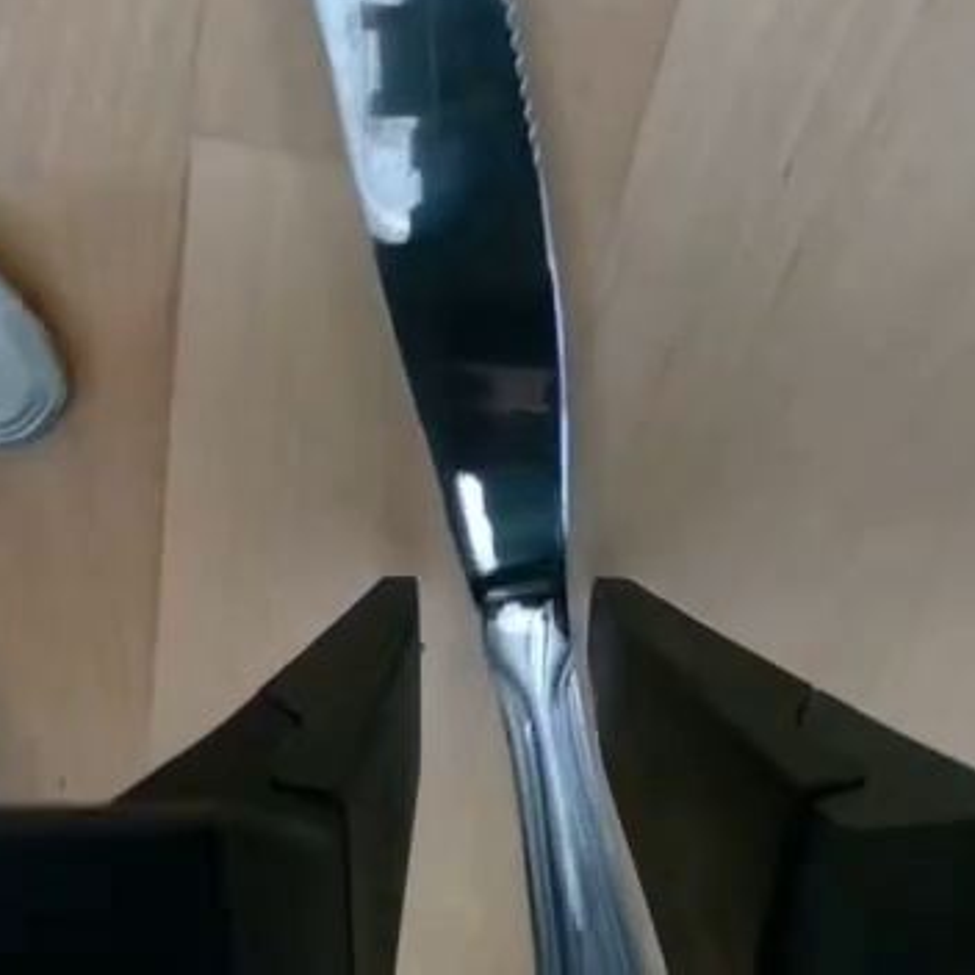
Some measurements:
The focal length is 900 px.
Prompt: Within 2 cm, is the end effector aimed at the blade @ (463,286)?
A: Yes
B: No
Response: B: No

Prompt: fingertips to the table knife @ (477,342) under 8 cm?
A: Yes
B: No
Response: A: Yes

Prompt: At what distance from the camera does the blade @ (463,286) appear?
A: 9.9 cm
B: 17.9 cm
C: 32.4 cm
Response: A: 9.9 cm

